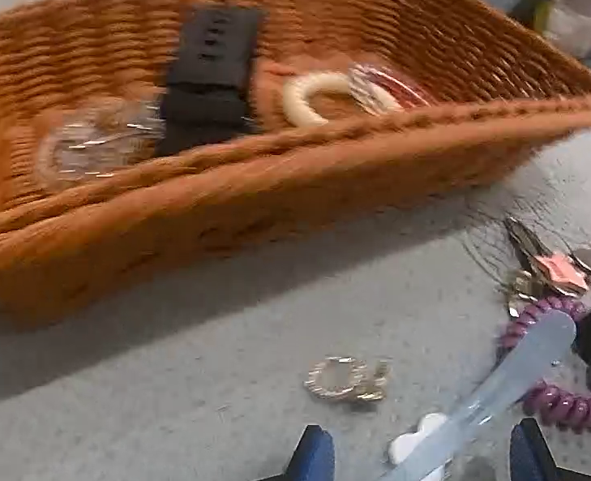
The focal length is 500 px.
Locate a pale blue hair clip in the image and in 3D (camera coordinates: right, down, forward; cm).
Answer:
(511, 369), at (6.7, 4.0, 14.0)

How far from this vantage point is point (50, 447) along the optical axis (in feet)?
0.407

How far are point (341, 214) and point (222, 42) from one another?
0.263 feet

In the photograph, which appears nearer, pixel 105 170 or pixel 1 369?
pixel 1 369

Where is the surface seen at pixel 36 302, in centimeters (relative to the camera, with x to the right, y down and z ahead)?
(-8.2, 1.5, 13.9)

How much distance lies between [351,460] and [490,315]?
3.02 inches

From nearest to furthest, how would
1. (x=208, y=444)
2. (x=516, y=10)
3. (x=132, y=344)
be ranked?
(x=208, y=444) → (x=132, y=344) → (x=516, y=10)

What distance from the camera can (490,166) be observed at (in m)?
0.204

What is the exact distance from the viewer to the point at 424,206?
21.1 cm

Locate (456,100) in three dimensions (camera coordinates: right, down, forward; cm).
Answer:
(8.7, -8.1, 26.5)

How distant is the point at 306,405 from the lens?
0.139m

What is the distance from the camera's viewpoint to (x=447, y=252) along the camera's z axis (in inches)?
7.49

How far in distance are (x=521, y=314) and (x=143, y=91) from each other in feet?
0.706

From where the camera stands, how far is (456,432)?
5.19 inches

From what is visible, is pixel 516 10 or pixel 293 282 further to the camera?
pixel 516 10

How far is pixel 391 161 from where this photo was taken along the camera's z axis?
13.7cm

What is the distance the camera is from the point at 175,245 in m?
0.155

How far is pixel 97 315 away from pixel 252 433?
68 millimetres
